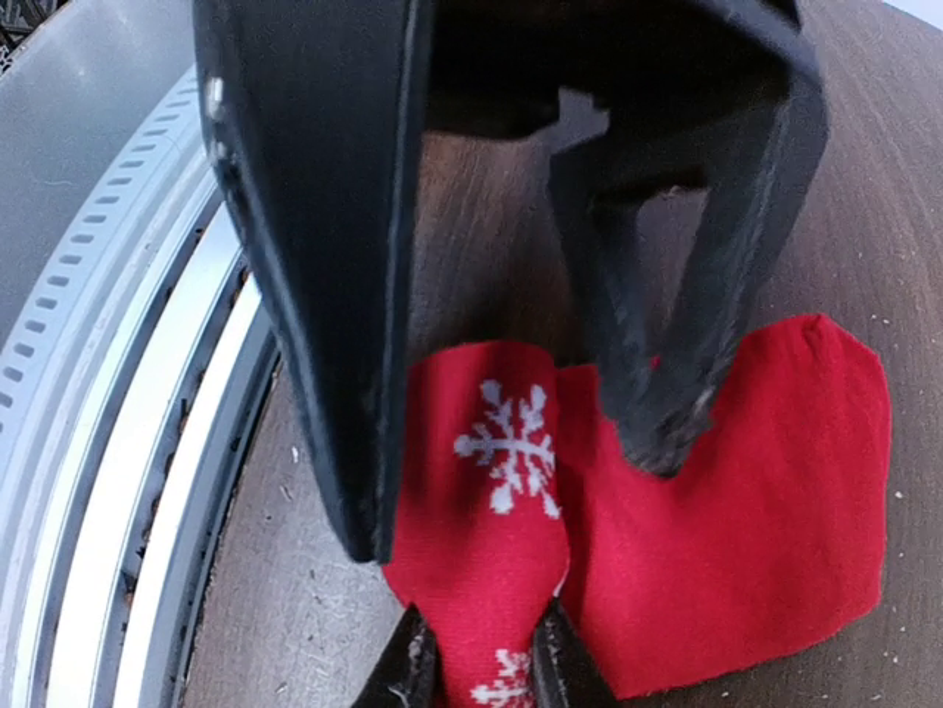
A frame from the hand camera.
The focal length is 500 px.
Between the plain red fabric at (715, 571) and the image centre, which has the larger pixel x-coordinate, the object or the centre?
(A) the object
(B) the centre
(A) the object
To tow the plain red fabric at (715, 571) toward the nearer side edge of the picture, do you pull it left?
(A) no
(B) yes
(A) no
